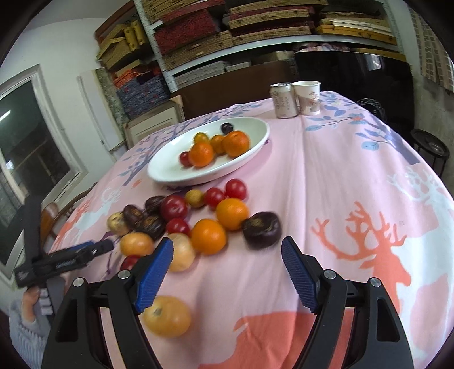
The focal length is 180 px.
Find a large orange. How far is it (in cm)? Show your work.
Location: (208, 237)
Edges: (192, 228), (225, 245)
Size in the image = √((225 - 192)² + (245 - 228)²) = 37 px
Physical size ≈ 3.8 cm
Depth = focal length · physical size / size in the image = 180 · 3.8 / 37 = 18.5 cm
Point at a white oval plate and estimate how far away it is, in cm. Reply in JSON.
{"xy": [164, 168], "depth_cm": 35.5}
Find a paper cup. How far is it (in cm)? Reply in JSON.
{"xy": [306, 90], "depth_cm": 33.1}
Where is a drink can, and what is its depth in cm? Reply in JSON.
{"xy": [283, 94], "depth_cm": 36.5}
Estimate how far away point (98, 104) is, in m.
1.09
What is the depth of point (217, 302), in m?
0.14
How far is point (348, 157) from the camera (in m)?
0.21
